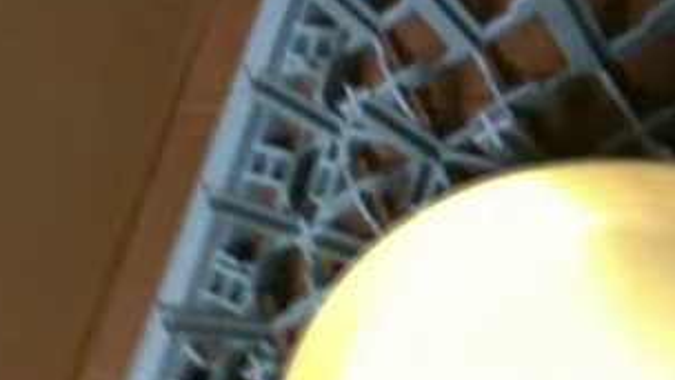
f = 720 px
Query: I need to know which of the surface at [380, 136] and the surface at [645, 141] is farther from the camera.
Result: The surface at [380, 136].
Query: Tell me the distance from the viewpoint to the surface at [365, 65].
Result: ~369 mm.
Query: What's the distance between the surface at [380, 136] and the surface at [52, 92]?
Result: ~180 mm.
